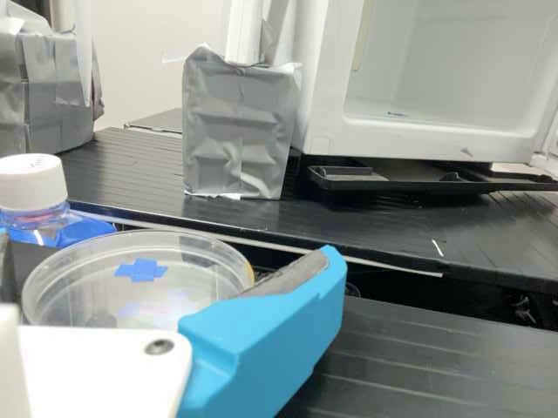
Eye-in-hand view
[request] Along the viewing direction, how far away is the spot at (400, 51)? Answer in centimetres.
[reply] 63.5
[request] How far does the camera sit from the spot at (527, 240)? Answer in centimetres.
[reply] 32.5
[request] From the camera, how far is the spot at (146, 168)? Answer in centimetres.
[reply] 39.1
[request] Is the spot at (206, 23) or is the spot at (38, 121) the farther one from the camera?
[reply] spot at (206, 23)
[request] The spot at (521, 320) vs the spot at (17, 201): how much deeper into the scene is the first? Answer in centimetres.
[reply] 27.2
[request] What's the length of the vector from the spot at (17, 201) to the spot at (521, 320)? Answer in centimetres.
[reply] 55.8
